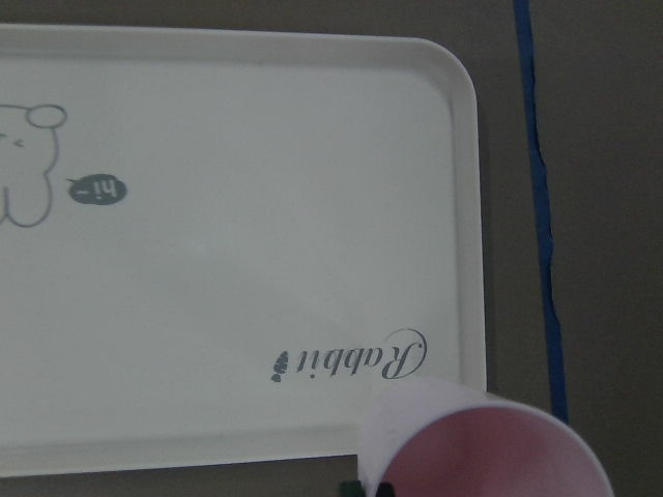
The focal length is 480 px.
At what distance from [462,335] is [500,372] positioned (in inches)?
1.27

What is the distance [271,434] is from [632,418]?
216mm

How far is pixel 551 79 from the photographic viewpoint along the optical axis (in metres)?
0.290

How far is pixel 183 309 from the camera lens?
0.256 metres

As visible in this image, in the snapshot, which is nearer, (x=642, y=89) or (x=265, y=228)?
(x=265, y=228)

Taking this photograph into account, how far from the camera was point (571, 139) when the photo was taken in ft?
0.953

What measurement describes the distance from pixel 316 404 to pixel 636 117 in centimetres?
26.0

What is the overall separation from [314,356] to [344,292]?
3.9 centimetres

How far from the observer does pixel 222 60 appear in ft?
0.859

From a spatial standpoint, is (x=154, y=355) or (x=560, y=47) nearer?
(x=154, y=355)

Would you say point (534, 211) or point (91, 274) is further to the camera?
point (534, 211)

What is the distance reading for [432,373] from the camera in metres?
0.273

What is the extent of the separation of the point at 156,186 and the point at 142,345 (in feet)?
0.276

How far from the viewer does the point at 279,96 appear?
266 mm

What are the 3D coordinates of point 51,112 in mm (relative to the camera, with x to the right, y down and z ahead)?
(-146, -72, 249)

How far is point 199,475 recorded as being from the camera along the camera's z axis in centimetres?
25.2

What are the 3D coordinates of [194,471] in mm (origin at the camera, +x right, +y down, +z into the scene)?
(-72, 115, 252)

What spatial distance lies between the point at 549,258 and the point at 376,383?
127 millimetres

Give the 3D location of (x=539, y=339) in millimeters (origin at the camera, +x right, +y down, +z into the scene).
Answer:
(122, 52, 284)

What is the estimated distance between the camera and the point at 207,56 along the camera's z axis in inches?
10.22

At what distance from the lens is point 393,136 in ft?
0.900
